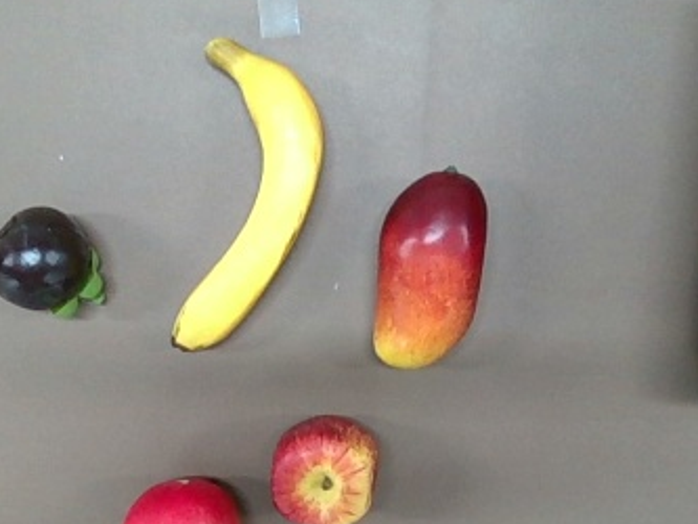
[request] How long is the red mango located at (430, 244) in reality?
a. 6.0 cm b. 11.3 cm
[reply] b
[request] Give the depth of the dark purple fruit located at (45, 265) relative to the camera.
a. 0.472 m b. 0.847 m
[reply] a
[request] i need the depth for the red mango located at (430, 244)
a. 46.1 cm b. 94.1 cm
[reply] a
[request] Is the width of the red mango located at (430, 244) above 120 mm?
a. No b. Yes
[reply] a
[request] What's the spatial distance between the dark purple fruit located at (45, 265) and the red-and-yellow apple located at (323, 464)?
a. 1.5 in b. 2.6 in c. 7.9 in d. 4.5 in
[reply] c
